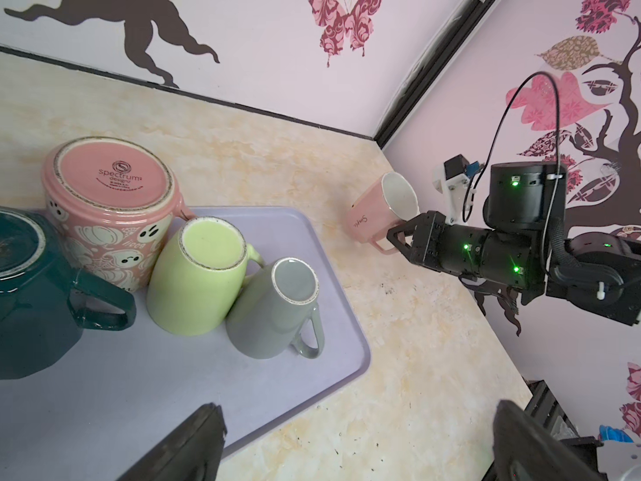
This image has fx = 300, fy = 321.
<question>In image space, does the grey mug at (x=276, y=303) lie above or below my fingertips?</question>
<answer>above</answer>
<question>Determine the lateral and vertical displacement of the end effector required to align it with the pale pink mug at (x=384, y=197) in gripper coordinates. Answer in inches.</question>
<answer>1.9 inches right, 1.9 inches down</answer>
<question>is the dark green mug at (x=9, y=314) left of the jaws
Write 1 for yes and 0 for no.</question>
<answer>1</answer>
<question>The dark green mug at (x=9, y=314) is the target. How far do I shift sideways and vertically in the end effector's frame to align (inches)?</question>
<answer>8.2 inches left, 0.9 inches down</answer>
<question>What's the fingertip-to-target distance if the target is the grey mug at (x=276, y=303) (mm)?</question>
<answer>201 millimeters</answer>
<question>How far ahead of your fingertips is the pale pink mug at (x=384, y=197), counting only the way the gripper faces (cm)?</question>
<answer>38.6 centimeters</answer>
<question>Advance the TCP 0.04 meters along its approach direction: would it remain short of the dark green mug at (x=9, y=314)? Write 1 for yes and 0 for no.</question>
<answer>1</answer>
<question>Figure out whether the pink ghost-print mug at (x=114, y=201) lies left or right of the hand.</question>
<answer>left</answer>
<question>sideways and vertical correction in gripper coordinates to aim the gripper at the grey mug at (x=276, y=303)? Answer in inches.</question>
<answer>2.9 inches left, 3.1 inches down</answer>
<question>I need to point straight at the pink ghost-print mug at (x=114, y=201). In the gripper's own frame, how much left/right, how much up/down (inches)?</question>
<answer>7.0 inches left, 0.8 inches up</answer>
